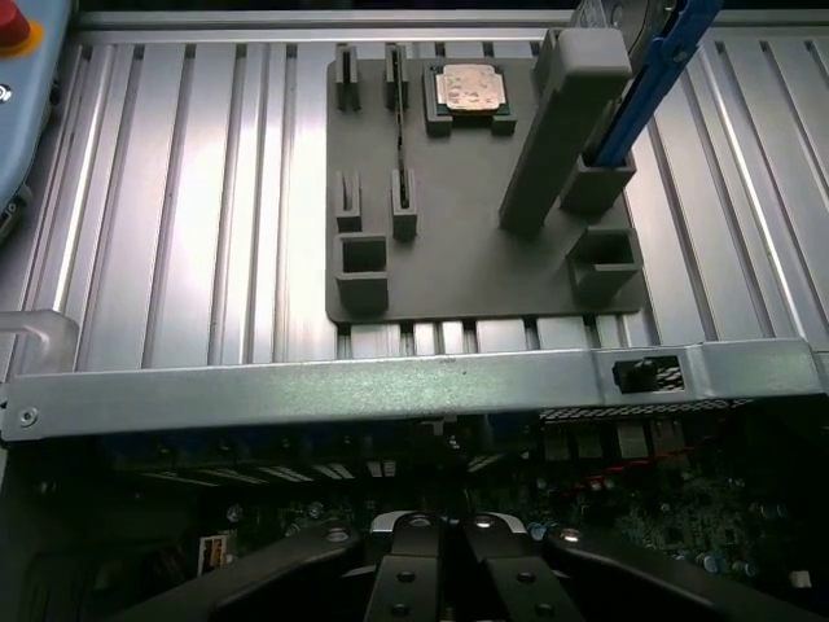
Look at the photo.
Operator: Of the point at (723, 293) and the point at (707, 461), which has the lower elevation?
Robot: The point at (723, 293).
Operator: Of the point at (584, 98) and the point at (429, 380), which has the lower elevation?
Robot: The point at (584, 98).
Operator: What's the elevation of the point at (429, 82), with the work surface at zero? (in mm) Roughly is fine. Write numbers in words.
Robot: Sixteen millimetres.
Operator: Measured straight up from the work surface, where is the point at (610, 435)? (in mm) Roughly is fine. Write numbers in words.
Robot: Thirty-nine millimetres.
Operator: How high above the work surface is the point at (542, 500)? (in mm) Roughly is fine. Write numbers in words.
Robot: Twenty millimetres.
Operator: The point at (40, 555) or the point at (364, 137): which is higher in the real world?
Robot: The point at (40, 555).
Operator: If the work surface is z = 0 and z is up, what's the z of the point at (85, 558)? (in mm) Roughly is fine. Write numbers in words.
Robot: One hundred nineteen millimetres.
